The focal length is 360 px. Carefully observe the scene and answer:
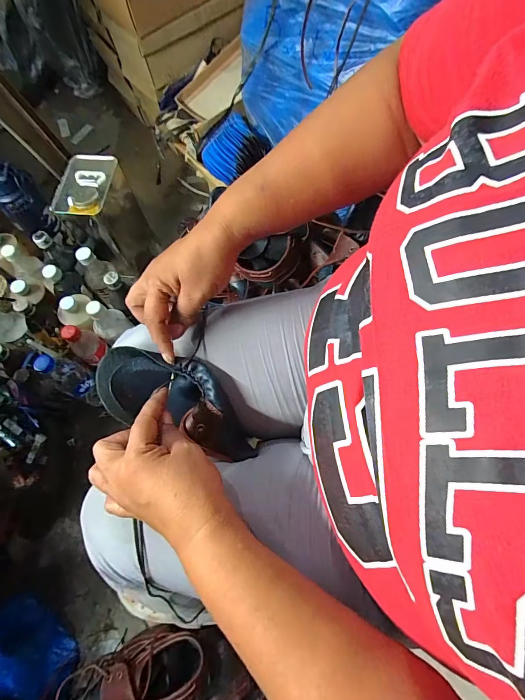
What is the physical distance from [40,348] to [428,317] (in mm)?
733

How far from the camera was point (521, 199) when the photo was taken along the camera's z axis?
5.64 inches

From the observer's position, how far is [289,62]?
1.907 ft

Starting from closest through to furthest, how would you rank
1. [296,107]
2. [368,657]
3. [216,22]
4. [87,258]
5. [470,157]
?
[470,157]
[368,657]
[296,107]
[87,258]
[216,22]

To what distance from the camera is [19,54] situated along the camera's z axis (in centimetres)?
102.8

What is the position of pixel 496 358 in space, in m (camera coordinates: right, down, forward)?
(0.092, 0.003, 0.140)

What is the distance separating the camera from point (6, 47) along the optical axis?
1004mm

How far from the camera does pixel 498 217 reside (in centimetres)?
14.7

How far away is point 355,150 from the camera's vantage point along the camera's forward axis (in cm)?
29.0

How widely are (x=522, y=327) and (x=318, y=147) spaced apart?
224 mm

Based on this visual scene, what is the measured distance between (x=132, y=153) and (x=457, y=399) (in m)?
1.179

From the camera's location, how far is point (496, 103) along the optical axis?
0.158 m

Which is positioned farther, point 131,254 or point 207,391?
point 131,254

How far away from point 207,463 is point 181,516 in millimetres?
43

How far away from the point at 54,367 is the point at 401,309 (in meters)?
0.638

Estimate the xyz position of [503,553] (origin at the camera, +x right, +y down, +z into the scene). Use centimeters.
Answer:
(8.3, 7.0, 12.3)

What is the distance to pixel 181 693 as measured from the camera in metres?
0.504

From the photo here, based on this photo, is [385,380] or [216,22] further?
[216,22]

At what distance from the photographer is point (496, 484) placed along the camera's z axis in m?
0.128

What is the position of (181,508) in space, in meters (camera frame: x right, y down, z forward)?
(-0.057, 0.112, 0.252)

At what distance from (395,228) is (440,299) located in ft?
0.162

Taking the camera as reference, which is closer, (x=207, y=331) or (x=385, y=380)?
(x=385, y=380)

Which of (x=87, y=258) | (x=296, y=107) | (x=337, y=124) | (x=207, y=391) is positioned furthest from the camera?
(x=87, y=258)
